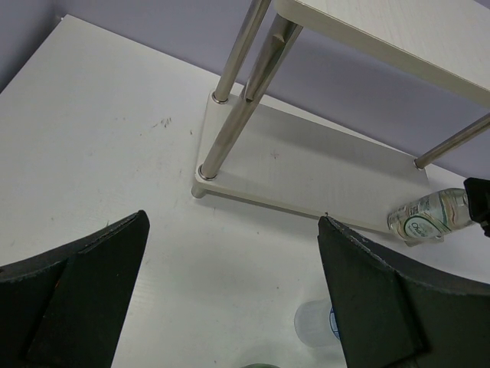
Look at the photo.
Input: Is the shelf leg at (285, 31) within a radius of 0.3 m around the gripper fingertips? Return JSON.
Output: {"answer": true}
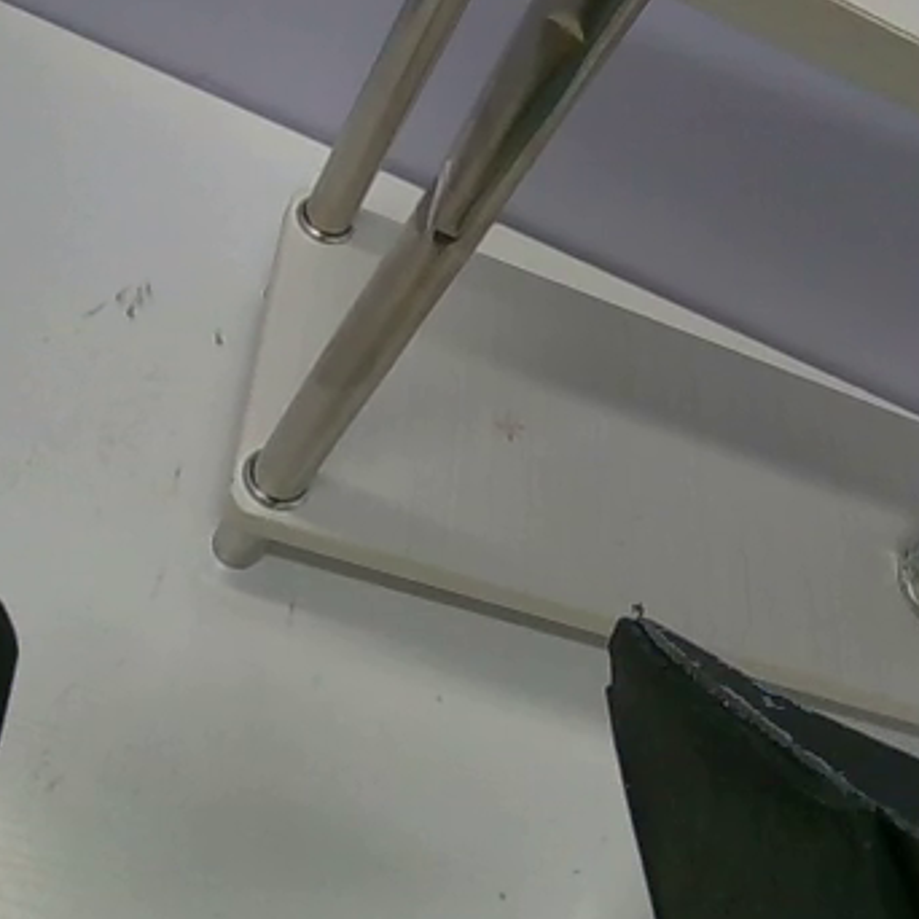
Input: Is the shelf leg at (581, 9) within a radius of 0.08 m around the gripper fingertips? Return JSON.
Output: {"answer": false}
